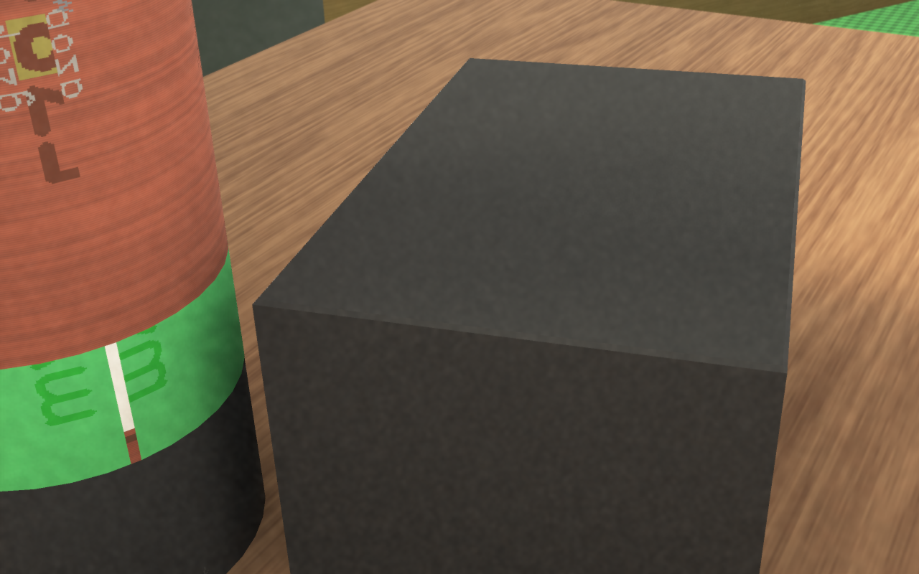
### Distance from camera to the box seen at (544,331): does it exceed 0.3 metres? Yes or no?
No

### In terms of distance from the camera, by what margin does the surface at (356,509) exceed the surface at (0,34)?
It's 0.047 metres deeper.

### What's the range from the camera to the surface at (328,464)?
It's about 0.211 metres away.

